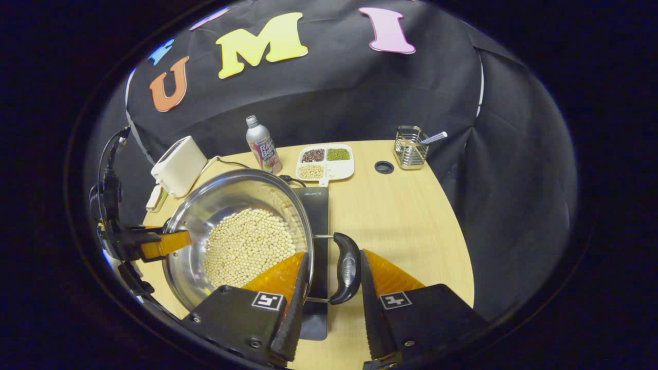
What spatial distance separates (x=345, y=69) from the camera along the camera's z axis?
1.323ft

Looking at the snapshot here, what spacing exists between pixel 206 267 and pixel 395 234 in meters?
0.34

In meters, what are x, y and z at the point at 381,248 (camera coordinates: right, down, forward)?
(0.090, 0.120, 0.266)

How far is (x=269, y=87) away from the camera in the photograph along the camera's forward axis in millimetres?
451

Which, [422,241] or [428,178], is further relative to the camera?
[428,178]

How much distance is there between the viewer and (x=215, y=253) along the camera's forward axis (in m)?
0.20

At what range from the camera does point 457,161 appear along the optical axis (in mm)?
685

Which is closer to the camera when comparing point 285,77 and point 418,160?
point 418,160

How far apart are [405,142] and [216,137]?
748mm

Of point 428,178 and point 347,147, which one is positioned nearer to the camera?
point 428,178

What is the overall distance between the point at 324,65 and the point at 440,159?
70.9cm

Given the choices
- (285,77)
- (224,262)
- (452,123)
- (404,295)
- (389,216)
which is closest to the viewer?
(404,295)

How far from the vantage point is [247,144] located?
2.081 ft

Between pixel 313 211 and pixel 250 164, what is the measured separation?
13.88 inches

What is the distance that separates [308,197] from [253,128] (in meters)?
0.24

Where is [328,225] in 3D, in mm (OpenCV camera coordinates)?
(-4, 70, 277)

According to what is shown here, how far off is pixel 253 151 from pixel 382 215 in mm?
362

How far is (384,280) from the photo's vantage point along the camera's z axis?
0.09m

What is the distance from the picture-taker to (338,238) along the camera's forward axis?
14.5 centimetres

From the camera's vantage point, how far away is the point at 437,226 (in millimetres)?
274

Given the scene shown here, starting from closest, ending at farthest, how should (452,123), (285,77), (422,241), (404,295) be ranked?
1. (404,295)
2. (422,241)
3. (285,77)
4. (452,123)

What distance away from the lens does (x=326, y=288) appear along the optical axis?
0.20 meters

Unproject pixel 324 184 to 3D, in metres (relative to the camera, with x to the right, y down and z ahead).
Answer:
(-0.014, -0.011, 0.387)
